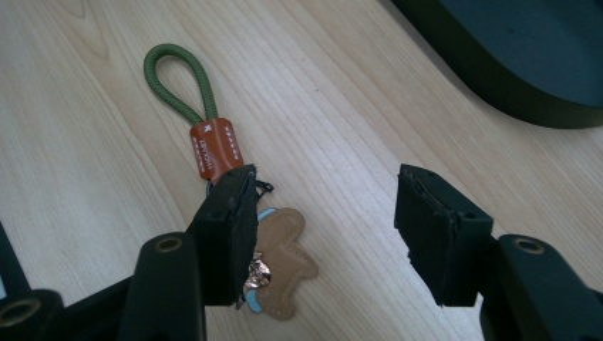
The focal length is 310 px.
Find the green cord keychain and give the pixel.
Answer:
(187,93)

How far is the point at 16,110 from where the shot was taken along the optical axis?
19.6cm

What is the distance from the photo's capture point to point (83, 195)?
0.595ft

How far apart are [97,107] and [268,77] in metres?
0.110

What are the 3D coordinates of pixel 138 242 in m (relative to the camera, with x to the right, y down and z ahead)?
(-0.092, 0.041, 0.174)

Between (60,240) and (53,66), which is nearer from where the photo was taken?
(60,240)

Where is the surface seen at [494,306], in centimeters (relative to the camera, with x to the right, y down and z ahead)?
(4.1, 2.9, 6.6)

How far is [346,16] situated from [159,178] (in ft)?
0.527

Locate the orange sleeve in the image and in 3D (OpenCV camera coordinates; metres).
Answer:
[215,148], at (-0.048, -0.012, 0.174)

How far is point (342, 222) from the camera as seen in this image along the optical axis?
0.175m

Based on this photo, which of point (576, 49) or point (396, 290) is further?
point (576, 49)

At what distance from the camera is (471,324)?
161mm

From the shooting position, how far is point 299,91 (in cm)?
19.6

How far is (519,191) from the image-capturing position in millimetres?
178

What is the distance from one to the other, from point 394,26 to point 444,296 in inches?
7.34

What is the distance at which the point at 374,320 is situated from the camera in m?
0.162

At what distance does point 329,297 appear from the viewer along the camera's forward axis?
16.5 centimetres

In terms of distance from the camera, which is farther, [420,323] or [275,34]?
[275,34]

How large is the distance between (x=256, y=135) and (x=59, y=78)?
0.138 m
